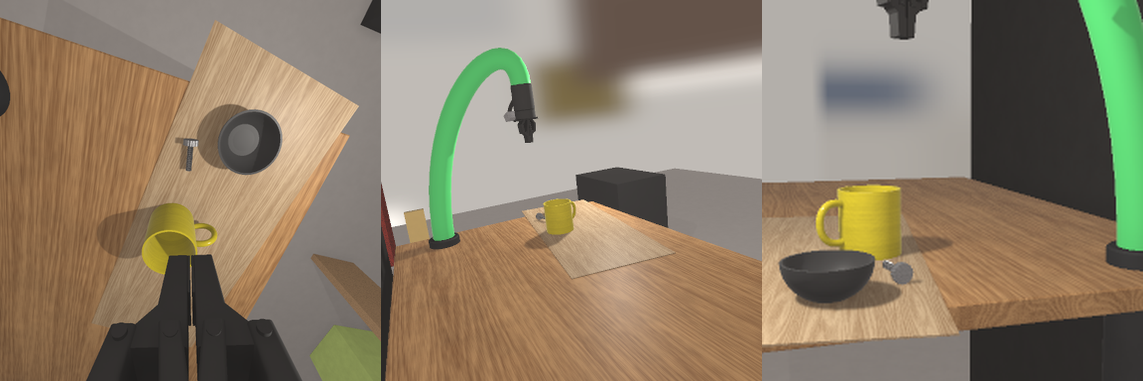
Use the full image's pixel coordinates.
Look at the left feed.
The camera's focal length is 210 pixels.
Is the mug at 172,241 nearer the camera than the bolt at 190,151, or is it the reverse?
the bolt
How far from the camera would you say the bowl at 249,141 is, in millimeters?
roughly 343 millimeters
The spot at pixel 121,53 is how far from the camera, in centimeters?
roughly 107.9 centimeters
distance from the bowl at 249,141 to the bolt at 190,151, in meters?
roughly 0.100 meters
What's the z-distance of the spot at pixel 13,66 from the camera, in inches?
roughly 11.5 inches
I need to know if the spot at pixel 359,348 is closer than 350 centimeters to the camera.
yep
